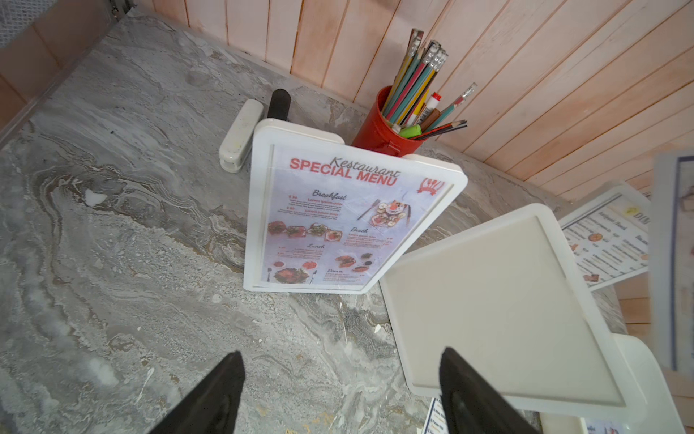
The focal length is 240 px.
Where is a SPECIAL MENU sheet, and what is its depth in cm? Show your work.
Location: (337, 225)
Opposite edges: (267, 213), (408, 233)
Apparent span = sqrt((408 - 267)**2 + (233 - 213)**2) = 142 px
Real span ~ 13.6 cm
Distance = focal length * real span / apparent span = 240 * 13.6 / 142 = 23.0 cm
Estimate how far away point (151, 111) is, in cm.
33.9
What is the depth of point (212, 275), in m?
0.297
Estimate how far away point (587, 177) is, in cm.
59.1
